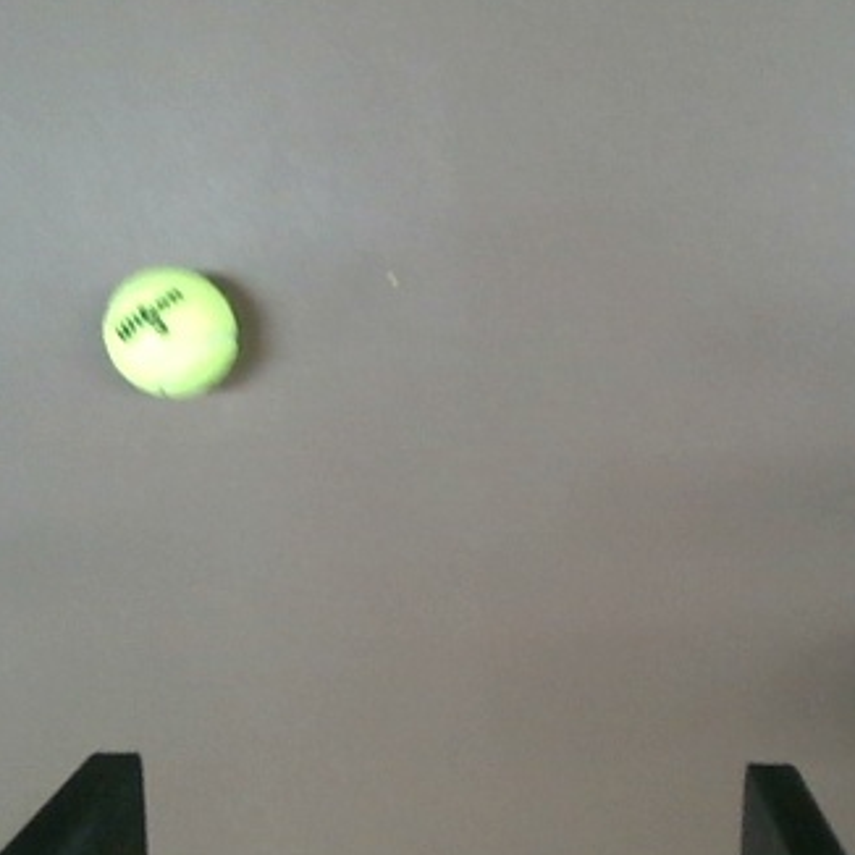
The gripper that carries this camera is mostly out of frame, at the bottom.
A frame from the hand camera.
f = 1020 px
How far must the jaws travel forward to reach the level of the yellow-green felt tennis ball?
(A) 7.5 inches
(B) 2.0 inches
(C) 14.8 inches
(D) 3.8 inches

(C) 14.8 inches

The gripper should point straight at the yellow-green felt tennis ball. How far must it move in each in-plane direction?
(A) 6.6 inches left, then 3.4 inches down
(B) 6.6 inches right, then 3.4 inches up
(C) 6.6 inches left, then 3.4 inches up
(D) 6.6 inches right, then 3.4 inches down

(C) 6.6 inches left, then 3.4 inches up

